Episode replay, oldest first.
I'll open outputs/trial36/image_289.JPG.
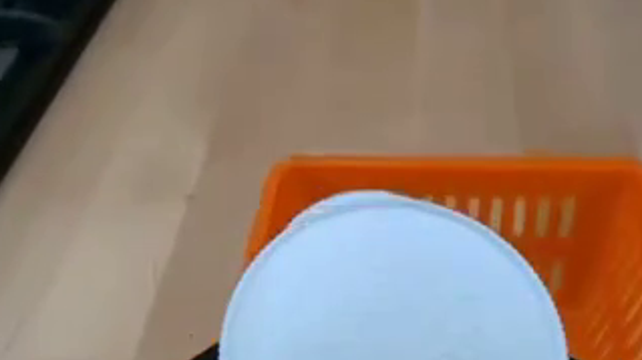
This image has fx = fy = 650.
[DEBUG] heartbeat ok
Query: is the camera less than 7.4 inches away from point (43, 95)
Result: No.
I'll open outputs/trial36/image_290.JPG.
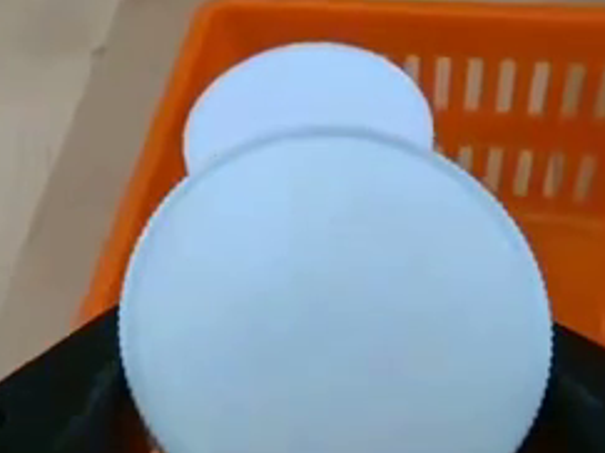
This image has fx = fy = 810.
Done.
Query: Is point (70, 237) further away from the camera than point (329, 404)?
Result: Yes.
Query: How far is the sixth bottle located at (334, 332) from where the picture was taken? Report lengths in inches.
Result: 3.6
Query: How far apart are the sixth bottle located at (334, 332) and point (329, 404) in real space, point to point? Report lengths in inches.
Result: 0.3
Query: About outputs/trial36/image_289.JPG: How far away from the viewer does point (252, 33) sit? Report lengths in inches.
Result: 14.9
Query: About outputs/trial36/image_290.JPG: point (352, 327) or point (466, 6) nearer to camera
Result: point (352, 327)
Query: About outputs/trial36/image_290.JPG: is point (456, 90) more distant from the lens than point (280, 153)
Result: Yes.
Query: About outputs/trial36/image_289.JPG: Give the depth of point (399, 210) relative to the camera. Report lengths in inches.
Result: 4.0
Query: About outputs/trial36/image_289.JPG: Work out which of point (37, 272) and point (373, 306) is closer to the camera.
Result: point (373, 306)
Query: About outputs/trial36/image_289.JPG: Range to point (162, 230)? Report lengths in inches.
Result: 10.7
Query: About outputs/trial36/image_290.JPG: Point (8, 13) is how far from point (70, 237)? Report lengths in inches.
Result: 4.1
